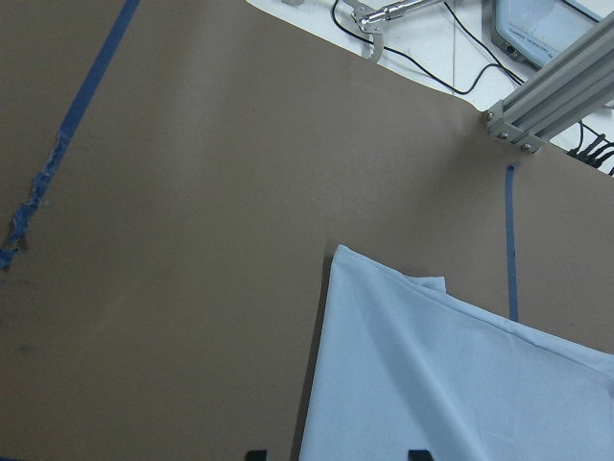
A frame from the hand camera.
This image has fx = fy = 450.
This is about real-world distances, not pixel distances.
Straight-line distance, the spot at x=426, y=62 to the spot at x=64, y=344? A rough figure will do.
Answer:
599mm.
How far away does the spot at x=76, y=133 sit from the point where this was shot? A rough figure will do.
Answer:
313mm.
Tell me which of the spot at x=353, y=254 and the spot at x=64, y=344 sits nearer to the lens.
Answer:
The spot at x=64, y=344.
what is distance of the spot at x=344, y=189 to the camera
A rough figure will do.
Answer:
386mm.
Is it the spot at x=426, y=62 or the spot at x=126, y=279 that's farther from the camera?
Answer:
The spot at x=426, y=62.
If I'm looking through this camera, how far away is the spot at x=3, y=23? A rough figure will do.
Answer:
321mm.
